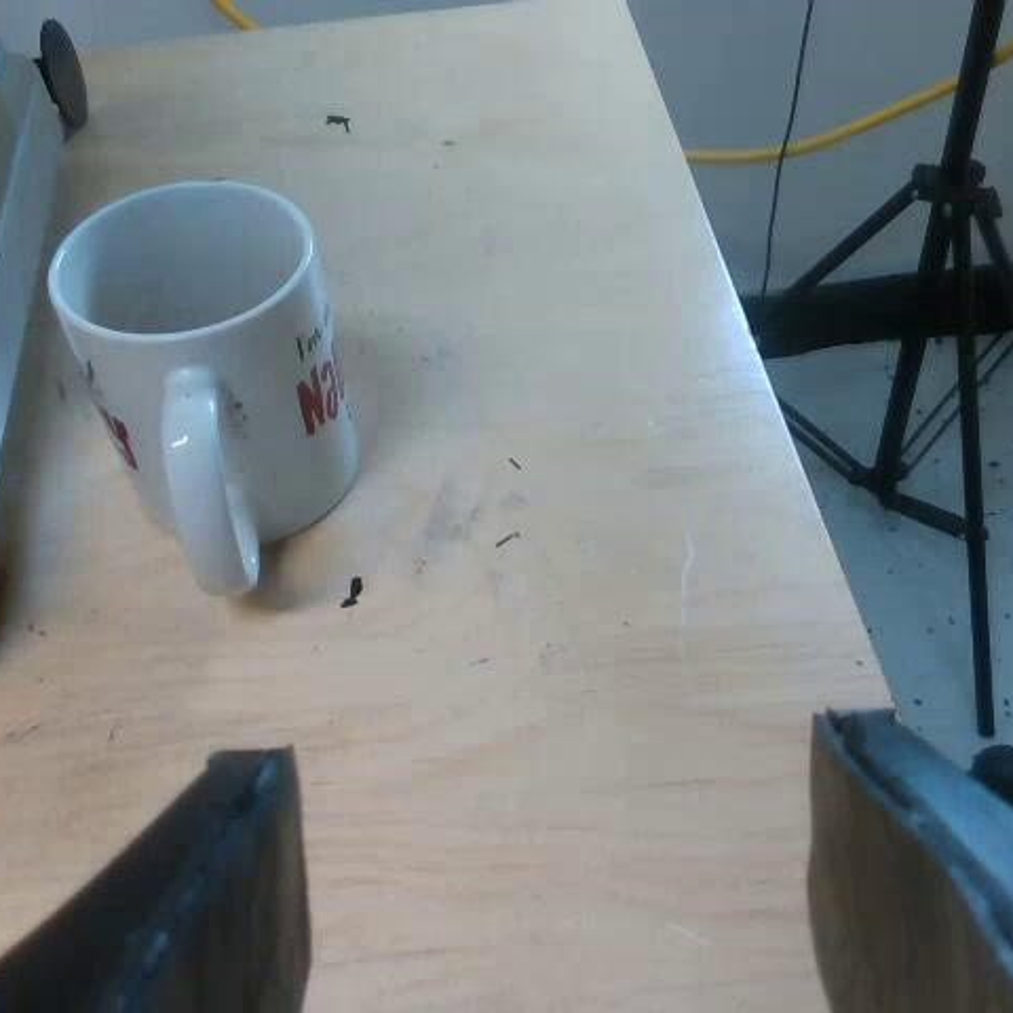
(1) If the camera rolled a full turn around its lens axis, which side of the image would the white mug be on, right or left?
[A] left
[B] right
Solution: A
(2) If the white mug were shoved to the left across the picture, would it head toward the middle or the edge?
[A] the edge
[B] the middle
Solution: A
